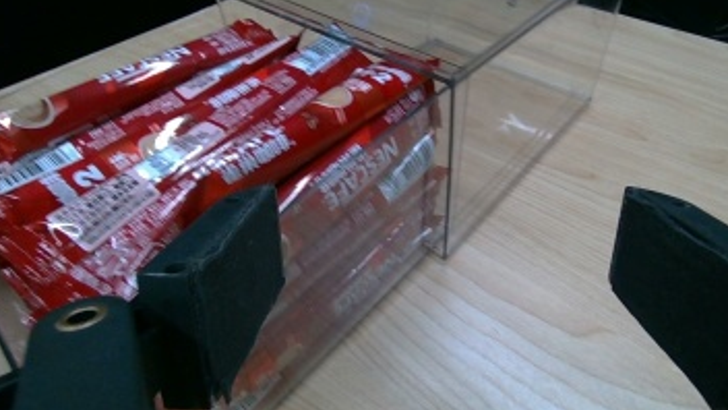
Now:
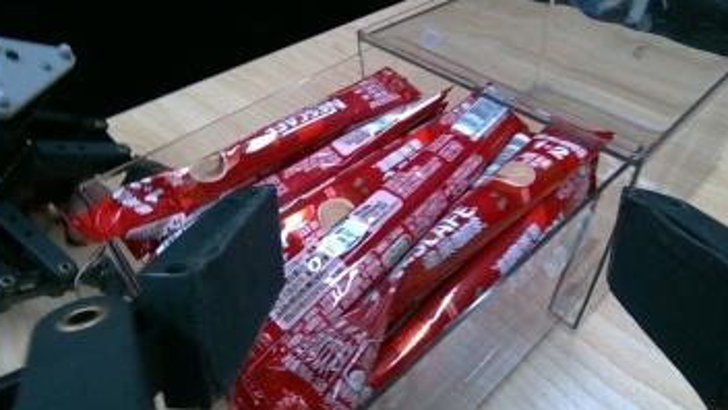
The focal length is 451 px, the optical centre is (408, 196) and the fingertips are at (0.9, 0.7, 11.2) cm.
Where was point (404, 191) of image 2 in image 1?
[228, 121]
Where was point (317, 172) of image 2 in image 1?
[155, 115]
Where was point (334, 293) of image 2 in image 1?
[143, 215]
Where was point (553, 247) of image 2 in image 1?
[383, 168]
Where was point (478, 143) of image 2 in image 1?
[313, 77]
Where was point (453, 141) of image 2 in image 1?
[285, 75]
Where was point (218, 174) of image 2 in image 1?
[43, 120]
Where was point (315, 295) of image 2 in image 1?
[122, 217]
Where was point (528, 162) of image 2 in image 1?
[348, 87]
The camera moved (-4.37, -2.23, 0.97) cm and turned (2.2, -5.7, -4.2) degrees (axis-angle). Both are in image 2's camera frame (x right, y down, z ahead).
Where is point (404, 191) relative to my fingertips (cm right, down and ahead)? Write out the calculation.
In image 1: (228, 121)
Lens distortion: small
With the camera's turn undone = (228, 121) rotated by (-2.2, 5.7, 4.2) degrees = (284, 130)
Parallax in x = 284 - 404 = -120 px
Pixels from centre = 284 - 408 = -124 px
Depth = (focal length * move right - pixels from centre * move ahead) / parallax = (451 * (-4.37) - (-124) * 0.97) / (-120) = (-1970.87 - (-120.28)) / (-120) = -1850.59 / (-120) = 15.4 cm
Right of the camera = (x - centre x) * depth / focal length = (404 - 408) * 15.4 / 451 = -0.1 cm
Down from the camera = (y - centre y) * depth / focal length = (191 - 196) * 15.4 / 451 = -0.2 cm
Offset = (right, down, depth) - fingertips = (-0.1, -0.2, 15.4) - (0.9, 0.7, 11.2) = (-1.0, -0.9, 4.2) cm
Between the fingers? no
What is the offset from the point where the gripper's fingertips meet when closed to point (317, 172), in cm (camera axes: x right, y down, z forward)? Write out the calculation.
In image 1: (155, 115)
Lens distortion: small
With the camera's turn undone = (155, 115) rotated by (-2.2, 5.7, 4.2) degrees = (218, 120)
Parallax in x = 218 - 317 = -99 px
Pixels from centre = 218 - 408 = -190 px
Depth = (focal length * move right - pixels from centre * move ahead) / parallax = (451 * (-4.37) - (-190) * 0.97) / (-99) = (-1970.87 - (-184.3)) / (-99) = -1786.57 / (-99) = 18.0 cm
Right of the camera = (x - centre x) * depth / focal length = (317 - 408) * 18.0 / 451 = -3.6 cm
Down from the camera = (y - centre y) * depth / focal length = (172 - 196) * 18.0 / 451 = -1.0 cm
Offset = (right, down, depth) - fingertips = (-3.6, -1.0, 18.0) - (0.9, 0.7, 11.2) = (-4.5, -1.7, 6.8) cm
Between the fingers? no
